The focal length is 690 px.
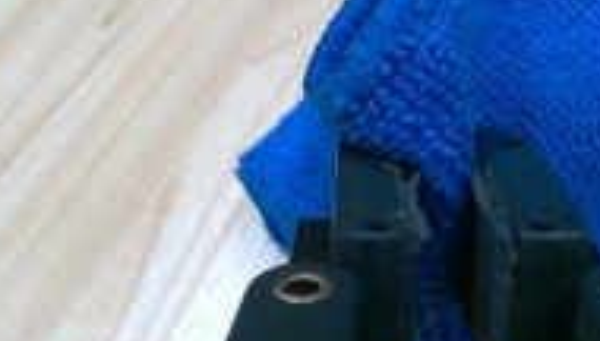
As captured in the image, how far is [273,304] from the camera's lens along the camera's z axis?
2.77 inches

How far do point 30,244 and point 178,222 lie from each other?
4.4 centimetres

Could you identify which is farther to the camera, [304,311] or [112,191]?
[112,191]

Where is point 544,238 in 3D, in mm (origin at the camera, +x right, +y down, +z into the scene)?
(27, 7, 72)

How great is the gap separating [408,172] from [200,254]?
0.099 m

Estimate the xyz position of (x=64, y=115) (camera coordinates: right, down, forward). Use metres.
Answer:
(-0.071, -0.017, 0.221)

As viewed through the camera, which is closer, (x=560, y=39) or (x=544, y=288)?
(x=544, y=288)

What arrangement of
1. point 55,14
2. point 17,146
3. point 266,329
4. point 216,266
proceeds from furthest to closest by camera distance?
point 55,14 → point 17,146 → point 216,266 → point 266,329

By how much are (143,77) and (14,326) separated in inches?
3.23

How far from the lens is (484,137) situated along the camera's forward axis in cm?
9.5

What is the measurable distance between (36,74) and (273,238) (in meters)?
0.112

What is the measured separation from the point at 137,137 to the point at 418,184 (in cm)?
13.3

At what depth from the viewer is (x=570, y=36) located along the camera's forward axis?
0.101 metres

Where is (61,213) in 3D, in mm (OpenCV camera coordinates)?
(-66, 12, 199)

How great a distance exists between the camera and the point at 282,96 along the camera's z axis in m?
0.198

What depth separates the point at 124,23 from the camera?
236 millimetres

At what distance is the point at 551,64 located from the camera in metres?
0.101

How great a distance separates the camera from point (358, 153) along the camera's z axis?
0.093 m

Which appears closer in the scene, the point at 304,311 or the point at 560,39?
the point at 304,311

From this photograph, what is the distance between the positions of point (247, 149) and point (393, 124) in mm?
108

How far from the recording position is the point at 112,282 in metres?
0.182

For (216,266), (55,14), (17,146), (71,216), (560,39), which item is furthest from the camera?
(55,14)

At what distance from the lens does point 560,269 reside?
7.3cm
